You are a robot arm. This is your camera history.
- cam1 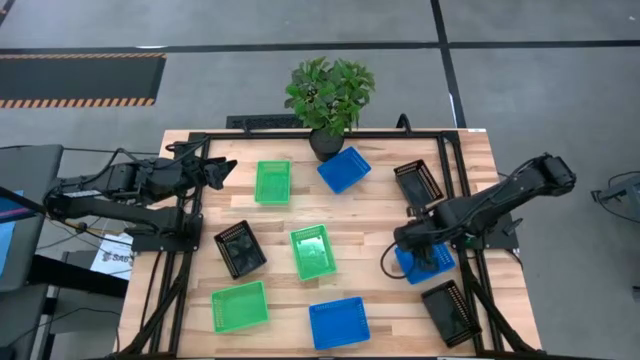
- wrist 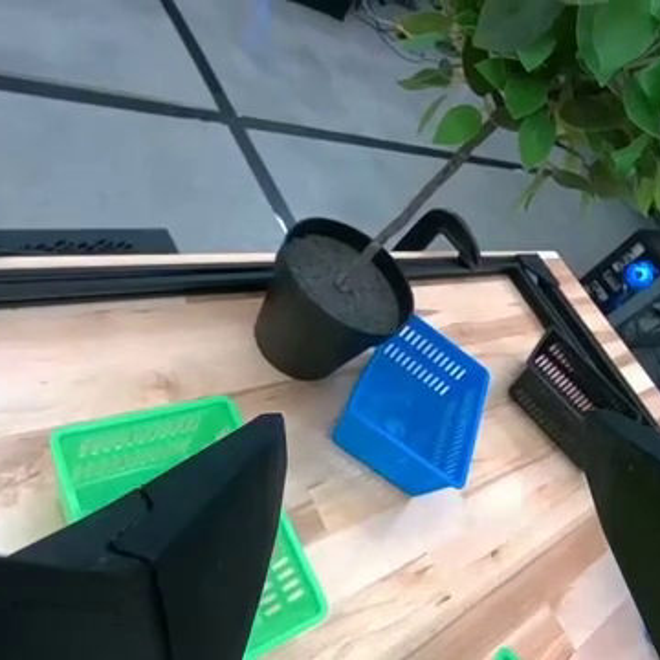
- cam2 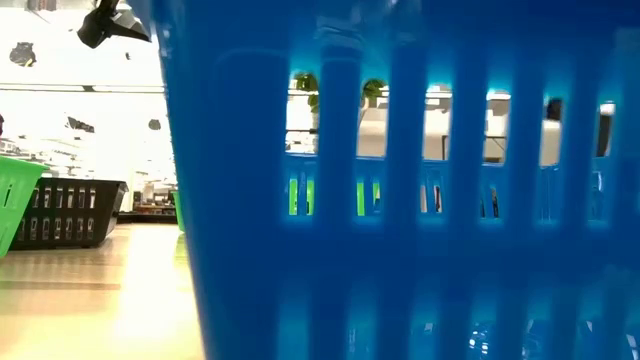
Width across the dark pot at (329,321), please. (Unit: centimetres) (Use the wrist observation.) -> Just about 13.9 cm.
